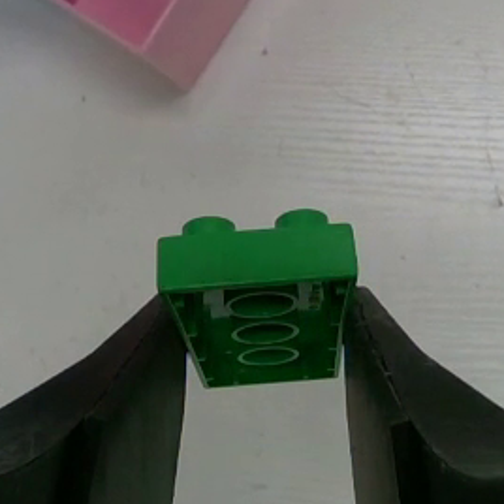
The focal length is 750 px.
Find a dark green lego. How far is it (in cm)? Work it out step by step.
Location: (258, 264)
Edges: (167, 305), (355, 291)
Apparent span = sqrt((355 - 167)^2 + (305 - 291)^2) = 189 px
Real span ≈ 3.2 cm
Distance = focal length * real span / apparent span = 750 * 3.2 / 189 = 12.7 cm
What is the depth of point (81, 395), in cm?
9.1
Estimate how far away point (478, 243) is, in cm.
32.3
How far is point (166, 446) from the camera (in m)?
0.118
